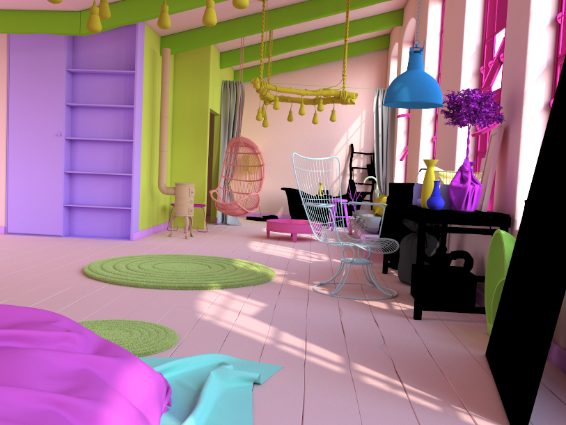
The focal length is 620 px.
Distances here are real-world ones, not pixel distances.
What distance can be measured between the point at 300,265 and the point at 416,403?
4165 mm

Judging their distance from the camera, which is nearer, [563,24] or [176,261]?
[563,24]

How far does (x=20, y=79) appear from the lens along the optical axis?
27.8 ft

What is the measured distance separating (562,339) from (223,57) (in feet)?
30.1

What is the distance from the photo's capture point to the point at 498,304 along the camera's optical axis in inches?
147

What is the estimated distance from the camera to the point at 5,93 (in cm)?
853

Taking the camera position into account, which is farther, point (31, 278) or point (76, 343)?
point (31, 278)

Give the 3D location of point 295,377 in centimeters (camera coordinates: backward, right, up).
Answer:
(-317, 6, -85)

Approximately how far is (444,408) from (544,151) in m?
1.62

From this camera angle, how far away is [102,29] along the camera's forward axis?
7661 mm

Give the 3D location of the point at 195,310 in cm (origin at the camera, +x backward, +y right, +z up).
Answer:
(-455, -65, -73)

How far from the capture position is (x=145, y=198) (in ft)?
30.0

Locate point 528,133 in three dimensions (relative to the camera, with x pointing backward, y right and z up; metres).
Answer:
(-4.54, 1.78, 0.57)

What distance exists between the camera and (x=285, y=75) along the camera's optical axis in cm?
1372

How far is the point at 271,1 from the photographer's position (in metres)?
9.07

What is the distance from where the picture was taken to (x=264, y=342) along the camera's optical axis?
380cm

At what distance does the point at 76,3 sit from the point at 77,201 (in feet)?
9.23

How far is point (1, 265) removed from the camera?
606 centimetres

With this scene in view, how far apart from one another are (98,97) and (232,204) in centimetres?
261

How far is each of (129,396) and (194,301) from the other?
253 centimetres

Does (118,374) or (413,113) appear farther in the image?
(413,113)

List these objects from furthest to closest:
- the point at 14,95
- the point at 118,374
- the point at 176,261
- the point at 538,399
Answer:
the point at 14,95
the point at 176,261
the point at 538,399
the point at 118,374

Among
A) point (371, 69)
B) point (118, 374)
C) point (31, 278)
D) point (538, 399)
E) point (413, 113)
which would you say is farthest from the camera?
point (371, 69)
